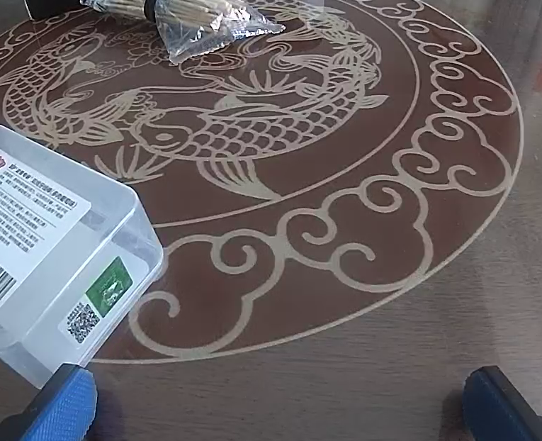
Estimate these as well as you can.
Which one is farther, camera-wise: pixel (77,200) or pixel (459,257)? -> pixel (459,257)
How far away does pixel (236,264) sit from the point where this was shot? A rough figure will do. -> 5in
Is pixel (162,317) less than 3in from the camera? Write 1 for yes and 0 for no. -> 0
Does pixel (261,421) lie beyond 10in of the camera? Write 1 for yes and 0 for no. -> 0
